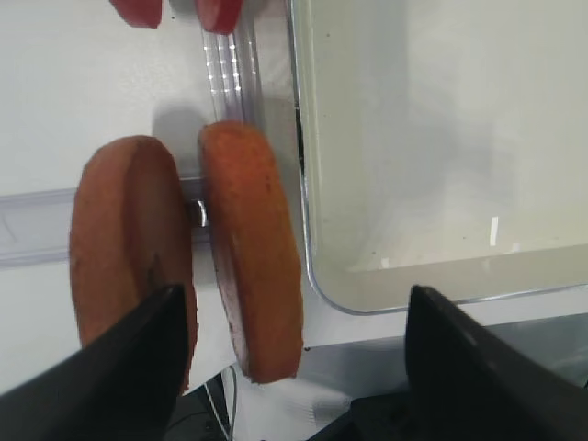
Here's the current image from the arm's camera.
Comparing the spot at <298, 130> with the spot at <357, 374>, the nearer to the camera is the spot at <298, 130>.
Comparing the spot at <538, 209> with the spot at <457, 50>, the nearer to the camera is the spot at <457, 50>.
The spot at <83, 24> is at a depth of 18.3 cm.
The camera sees the spot at <333, 135> at a depth of 20.8 cm.
Measured from the camera, the spot at <462, 70> is 20.2 cm away.
